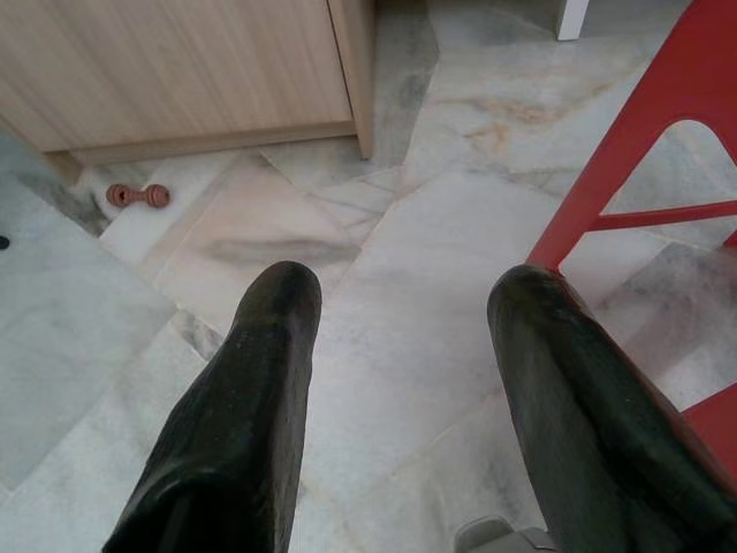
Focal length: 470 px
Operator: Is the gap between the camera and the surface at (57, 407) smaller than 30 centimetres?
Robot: no
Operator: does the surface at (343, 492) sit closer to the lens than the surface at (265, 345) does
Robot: no
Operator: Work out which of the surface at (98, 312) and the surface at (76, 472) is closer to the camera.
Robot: surface at (76, 472)
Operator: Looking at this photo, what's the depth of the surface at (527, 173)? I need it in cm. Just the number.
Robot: 74
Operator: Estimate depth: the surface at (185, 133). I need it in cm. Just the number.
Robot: 75
